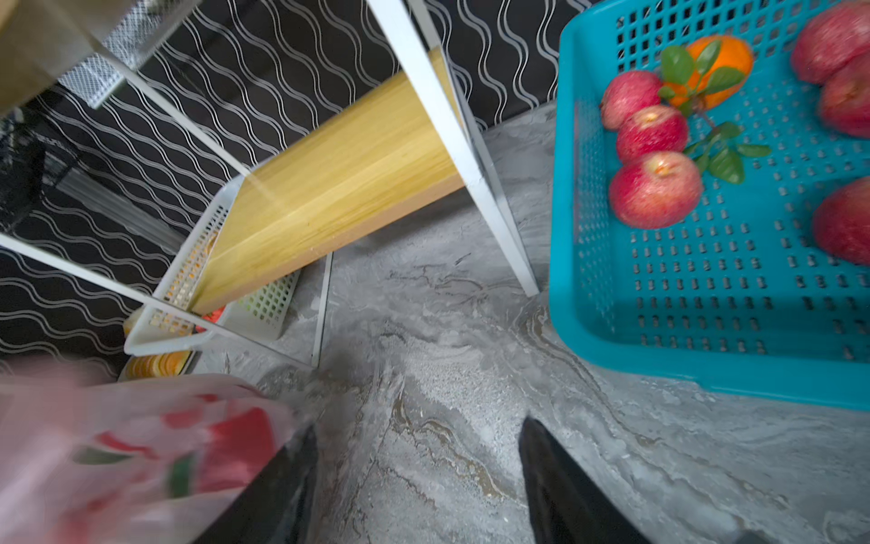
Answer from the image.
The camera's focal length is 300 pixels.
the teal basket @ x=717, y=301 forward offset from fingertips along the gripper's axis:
12.4 cm.
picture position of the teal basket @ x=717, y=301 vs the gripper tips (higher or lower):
Higher.
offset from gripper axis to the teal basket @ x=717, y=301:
22.3 cm to the right, then 3.6 cm down.
